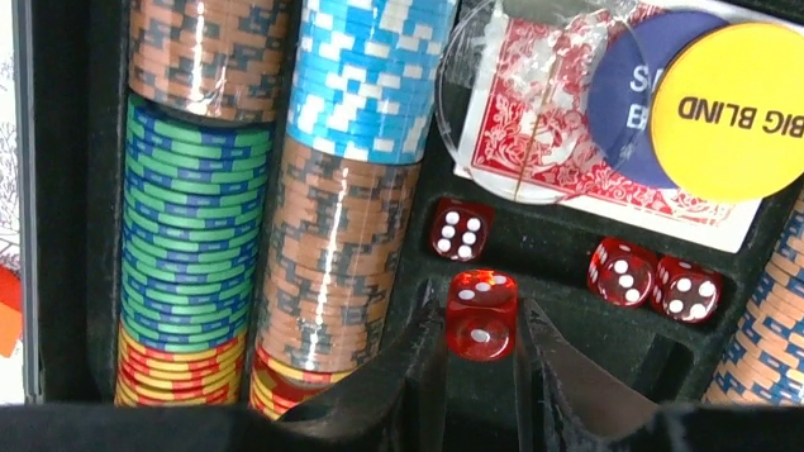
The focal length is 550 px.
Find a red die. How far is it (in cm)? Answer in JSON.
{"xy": [484, 294], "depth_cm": 13.9}
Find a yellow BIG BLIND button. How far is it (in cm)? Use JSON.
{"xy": [745, 98], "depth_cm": 14.3}
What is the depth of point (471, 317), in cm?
13.7
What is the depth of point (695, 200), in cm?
16.2
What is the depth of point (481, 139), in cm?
15.6
